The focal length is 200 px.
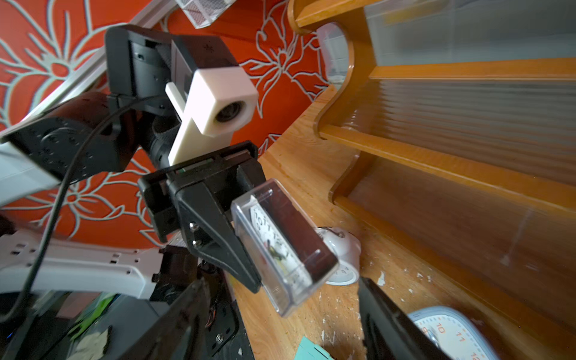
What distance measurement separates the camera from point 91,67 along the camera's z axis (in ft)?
1.427

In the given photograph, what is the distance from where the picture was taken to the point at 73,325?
2.206 ft

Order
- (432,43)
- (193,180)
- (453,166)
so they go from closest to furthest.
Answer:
(193,180) < (453,166) < (432,43)

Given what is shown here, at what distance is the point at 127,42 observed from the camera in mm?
178

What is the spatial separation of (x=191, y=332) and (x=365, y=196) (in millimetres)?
364

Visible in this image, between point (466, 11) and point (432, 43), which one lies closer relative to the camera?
point (466, 11)

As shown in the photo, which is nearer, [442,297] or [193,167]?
[193,167]

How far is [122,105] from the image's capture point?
0.642 feet

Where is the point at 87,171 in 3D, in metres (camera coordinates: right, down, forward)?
(-0.199, -0.004, 0.207)

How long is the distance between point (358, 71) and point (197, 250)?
0.317 m

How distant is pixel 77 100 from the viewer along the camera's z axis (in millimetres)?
195

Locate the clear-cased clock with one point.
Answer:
(282, 240)

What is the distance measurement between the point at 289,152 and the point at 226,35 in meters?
0.341

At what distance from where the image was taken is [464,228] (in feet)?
0.912

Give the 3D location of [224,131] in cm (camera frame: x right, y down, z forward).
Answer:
(-4.1, -2.9, 14.4)

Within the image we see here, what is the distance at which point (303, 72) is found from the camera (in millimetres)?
699

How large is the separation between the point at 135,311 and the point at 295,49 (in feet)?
2.844

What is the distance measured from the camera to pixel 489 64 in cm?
21.9
